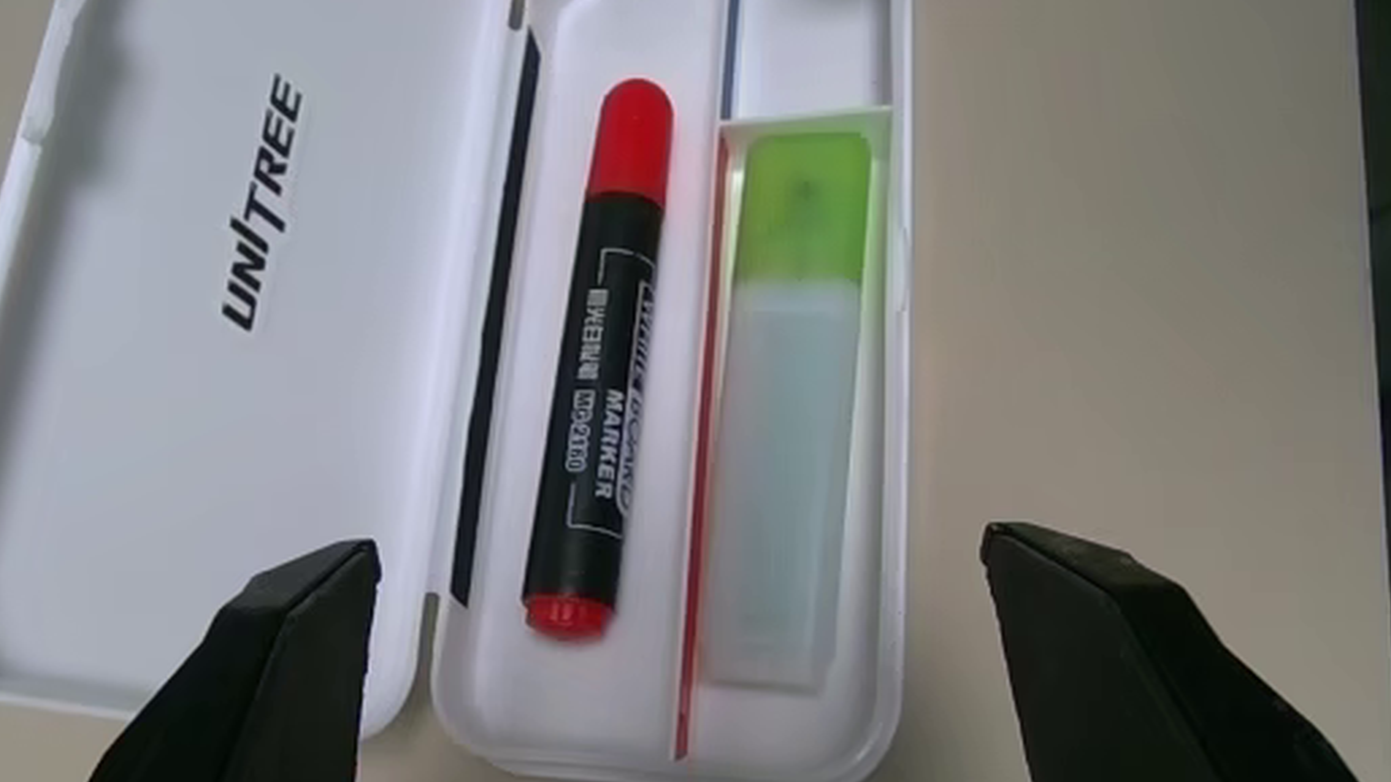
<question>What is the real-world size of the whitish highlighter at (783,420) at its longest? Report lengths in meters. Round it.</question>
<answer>Approx. 0.11 meters.</answer>
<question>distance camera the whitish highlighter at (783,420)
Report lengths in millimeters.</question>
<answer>Approx. 208 millimeters.</answer>
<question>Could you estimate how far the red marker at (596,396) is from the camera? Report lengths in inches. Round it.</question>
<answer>Approx. 8 inches.</answer>
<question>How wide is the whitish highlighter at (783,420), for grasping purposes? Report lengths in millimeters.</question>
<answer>Approx. 25 millimeters.</answer>
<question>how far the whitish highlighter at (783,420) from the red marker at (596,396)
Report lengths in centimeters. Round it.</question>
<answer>Approx. 4 centimeters.</answer>
